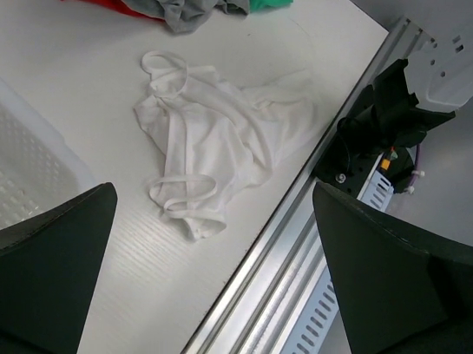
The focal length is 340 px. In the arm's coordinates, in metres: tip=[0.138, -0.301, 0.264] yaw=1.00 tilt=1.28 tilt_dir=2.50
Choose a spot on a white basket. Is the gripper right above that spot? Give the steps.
White basket: at (8, 167)
Spot straight below the gripper: (159, 249)
Error right in the image ≈ -0.168 m
Error up in the image ≈ 0.079 m
Image right, in the arm's axes = (cos(yaw), sin(yaw)) = (cos(1.00), sin(1.00)) = (0.540, 0.841)
Image up, in the arm's axes = (-sin(yaw), cos(yaw)) = (-0.841, 0.540)
Move = error right × image right + error up × image up = -0.168 × (0.540, 0.841) + 0.079 × (-0.841, 0.540) = (-0.157, -0.099) m
New position = tip + move = (0.138, -0.301) + (-0.157, -0.099) = (-0.019, -0.400) m
Distance to move = √((-0.157)² + (-0.099)²) = 0.186 m
Lined up (within 0.02 m)? 0.186 ≥ 0.02, so no
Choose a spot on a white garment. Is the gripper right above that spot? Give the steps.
White garment: at (224, 136)
Spot straight below the gripper: (159, 249)
Error right in the image ≈ 0.068 m
Error up in the image ≈ 0.134 m
Image right, in the arm's axes = (cos(yaw), sin(yaw)) = (cos(1.00), sin(1.00)) = (0.540, 0.841)
Image up, in the arm's axes = (-sin(yaw), cos(yaw)) = (-0.841, 0.540)
Move = error right × image right + error up × image up = 0.068 × (0.540, 0.841) + 0.134 × (-0.841, 0.540) = (-0.076, 0.130) m
New position = tip + move = (0.138, -0.301) + (-0.076, 0.130) = (0.062, -0.171) m
Distance to move = √((-0.076)² + 0.130²) = 0.151 m
Lined up (within 0.02 m)? 0.151 ≥ 0.02, so no
